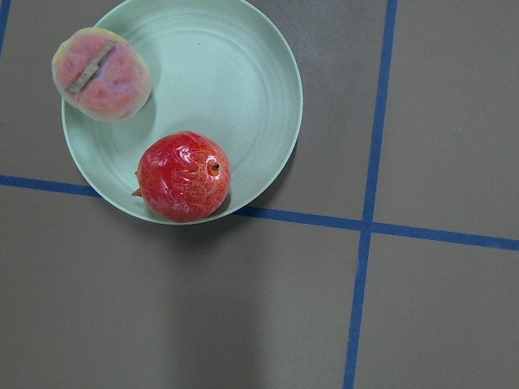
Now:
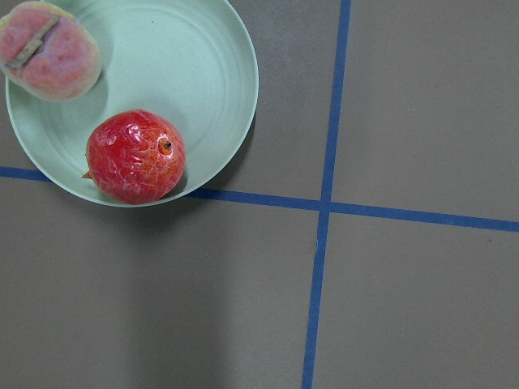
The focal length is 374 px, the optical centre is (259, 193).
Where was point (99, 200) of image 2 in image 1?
[147, 217]
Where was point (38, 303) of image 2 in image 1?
[86, 314]
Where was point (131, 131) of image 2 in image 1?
[182, 153]
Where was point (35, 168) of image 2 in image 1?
[86, 185]
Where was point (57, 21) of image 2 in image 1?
[113, 47]
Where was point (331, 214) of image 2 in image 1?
[373, 234]
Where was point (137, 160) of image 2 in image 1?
[187, 182]
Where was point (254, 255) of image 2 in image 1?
[294, 274]
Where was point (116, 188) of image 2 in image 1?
[166, 208]
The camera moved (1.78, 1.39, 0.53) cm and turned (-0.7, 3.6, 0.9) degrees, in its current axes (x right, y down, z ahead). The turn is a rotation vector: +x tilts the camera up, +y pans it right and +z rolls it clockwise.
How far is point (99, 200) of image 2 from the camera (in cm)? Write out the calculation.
Match in image 1: (147, 217)
Lens distortion: small
With the camera's turn undone = (147, 217) rotated by (0.7, -3.6, -0.9) degrees = (121, 215)
Shift in x = 121 - 99 = 22 px
Pixels from centre = 121 - 259 = -138 px
Depth = (focal length * move right - pixels from centre * move ahead) / shift = (374 * 1.78 - (-138) * 0.53) / 22 = (665.72 - (-73.14)) / 22 = 738.86 / 22 = 33.6 cm
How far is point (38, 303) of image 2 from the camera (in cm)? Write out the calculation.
Match in image 1: (86, 314)
Lens distortion: small
With the camera's turn undone = (86, 314) rotated by (0.7, -3.6, -0.9) degrees = (59, 316)
Shift in x = 59 - 38 = 21 px
Pixels from centre = 59 - 259 = -200 px
Depth = (focal length * move right - pixels from centre * move ahead) / shift = (374 * 1.78 - (-200) * 0.53) / 21 = (665.72 - (-106)) / 21 = 771.72 / 21 = 36.7 cm
